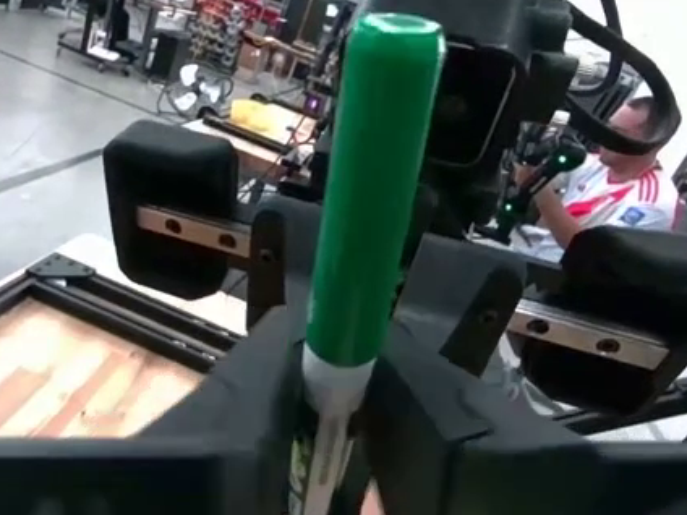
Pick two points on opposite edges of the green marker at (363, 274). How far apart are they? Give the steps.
Actual span ≈ 1.2 cm
Endpoints: (314, 265), (395, 281)
Span in pixels = √((395 − 314)² + (281 − 265)²) = 83 px
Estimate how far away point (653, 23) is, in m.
3.894
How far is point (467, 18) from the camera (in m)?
0.138
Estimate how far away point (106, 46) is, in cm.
523.4
